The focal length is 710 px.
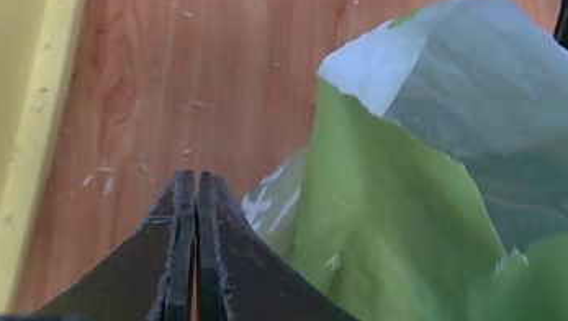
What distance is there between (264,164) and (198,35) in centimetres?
7.6

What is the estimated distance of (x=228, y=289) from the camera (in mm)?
89

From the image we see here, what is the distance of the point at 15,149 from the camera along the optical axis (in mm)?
259

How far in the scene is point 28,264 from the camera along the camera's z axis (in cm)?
33.2

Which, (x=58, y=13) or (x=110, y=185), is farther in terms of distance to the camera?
(x=110, y=185)

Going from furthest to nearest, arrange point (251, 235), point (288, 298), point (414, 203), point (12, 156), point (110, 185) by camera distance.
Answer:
point (110, 185), point (12, 156), point (414, 203), point (251, 235), point (288, 298)

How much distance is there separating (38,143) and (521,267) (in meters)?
0.20

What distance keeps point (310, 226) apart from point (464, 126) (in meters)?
0.04

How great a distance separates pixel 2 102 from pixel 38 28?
0.126ft

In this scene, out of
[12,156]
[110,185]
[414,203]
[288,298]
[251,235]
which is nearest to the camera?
[288,298]

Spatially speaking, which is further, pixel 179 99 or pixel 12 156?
pixel 179 99

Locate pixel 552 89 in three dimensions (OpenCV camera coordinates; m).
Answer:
(0.051, -0.014, 0.142)

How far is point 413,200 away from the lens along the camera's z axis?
13.2 centimetres

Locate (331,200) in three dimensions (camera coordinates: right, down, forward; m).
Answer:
(0.009, 0.007, 0.139)

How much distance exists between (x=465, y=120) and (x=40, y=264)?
0.24 meters

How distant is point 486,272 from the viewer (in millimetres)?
125

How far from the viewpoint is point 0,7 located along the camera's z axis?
0.776 feet

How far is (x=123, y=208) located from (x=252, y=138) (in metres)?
0.07

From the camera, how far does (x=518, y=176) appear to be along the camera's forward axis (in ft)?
0.51

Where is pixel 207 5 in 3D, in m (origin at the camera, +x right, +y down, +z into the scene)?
(-0.041, -0.081, 0.364)

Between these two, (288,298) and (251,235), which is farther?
(251,235)

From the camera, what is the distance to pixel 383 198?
0.445 ft

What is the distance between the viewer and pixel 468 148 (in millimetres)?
157
